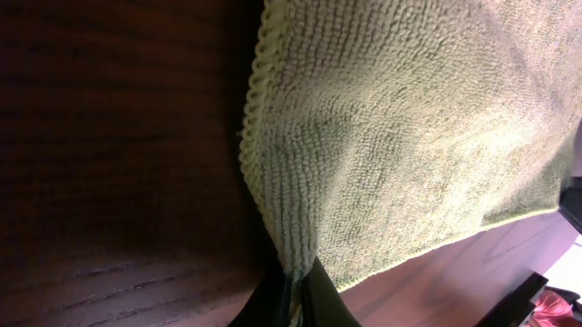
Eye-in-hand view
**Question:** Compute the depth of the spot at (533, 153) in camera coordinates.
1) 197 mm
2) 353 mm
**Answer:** 1

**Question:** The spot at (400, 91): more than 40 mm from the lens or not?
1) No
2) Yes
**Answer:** 2

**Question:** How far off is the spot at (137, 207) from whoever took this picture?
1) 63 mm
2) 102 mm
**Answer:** 1

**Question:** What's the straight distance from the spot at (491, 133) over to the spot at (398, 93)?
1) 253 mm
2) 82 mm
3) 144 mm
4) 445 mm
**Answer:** 2

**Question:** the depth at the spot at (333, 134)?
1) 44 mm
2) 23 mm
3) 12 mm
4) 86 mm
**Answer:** 4

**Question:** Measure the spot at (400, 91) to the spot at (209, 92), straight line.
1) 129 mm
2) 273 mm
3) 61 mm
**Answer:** 3

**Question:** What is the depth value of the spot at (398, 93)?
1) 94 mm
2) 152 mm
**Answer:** 1

